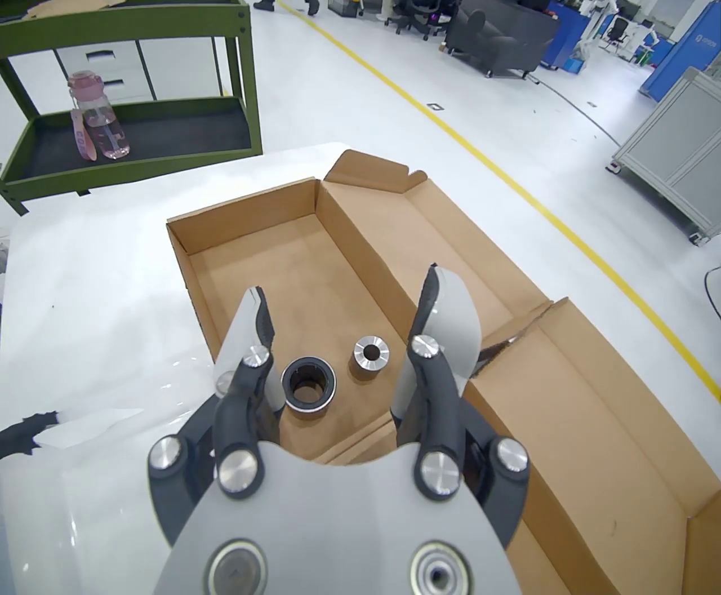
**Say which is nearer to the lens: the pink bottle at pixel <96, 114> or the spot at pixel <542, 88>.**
the pink bottle at pixel <96, 114>

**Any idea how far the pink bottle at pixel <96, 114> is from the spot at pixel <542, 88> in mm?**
4375 millimetres

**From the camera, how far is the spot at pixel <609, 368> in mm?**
345 millimetres

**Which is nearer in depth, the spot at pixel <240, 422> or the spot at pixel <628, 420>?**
the spot at pixel <240, 422>

